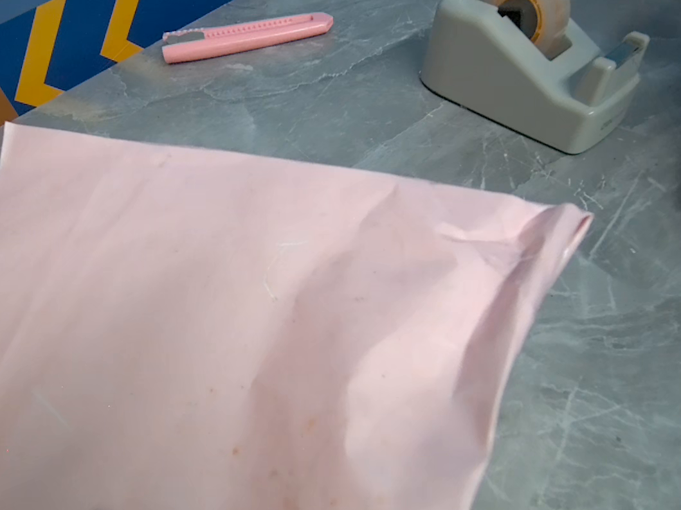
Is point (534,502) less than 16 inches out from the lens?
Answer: yes
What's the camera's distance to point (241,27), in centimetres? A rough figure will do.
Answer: 37 centimetres
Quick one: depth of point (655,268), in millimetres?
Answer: 231 millimetres
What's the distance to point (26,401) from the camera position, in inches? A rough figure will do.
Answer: 4 inches
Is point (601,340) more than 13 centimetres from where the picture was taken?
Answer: yes
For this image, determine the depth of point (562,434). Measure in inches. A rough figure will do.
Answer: 7 inches
